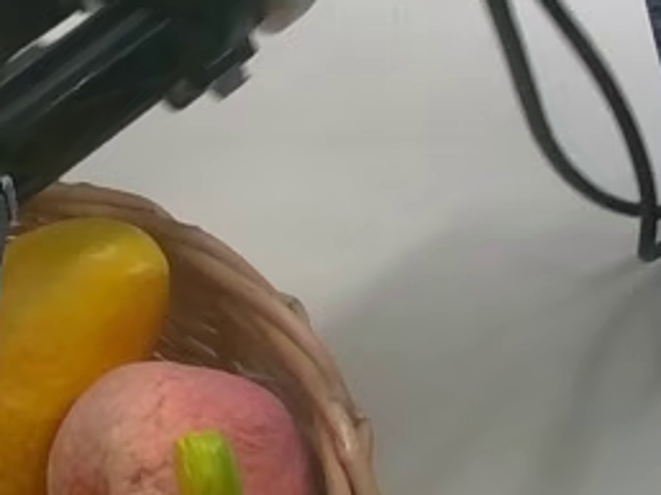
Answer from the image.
Point (129, 234) has a depth from the camera of 9.8 inches.
The segment joining point (513, 465) and point (621, 421) has a length of 1.6 inches.
Of point (441, 278) and point (513, 465), the more remote from the camera is point (441, 278).
Point (621, 421) sits 13.3 inches from the camera.
Between point (485, 332) and point (265, 378), the more distant from the lens is point (485, 332).
The distance of point (485, 332) from point (62, 224) is about 6.5 inches.
The straight-line distance between point (441, 278) and point (265, 378) is 5.6 inches.
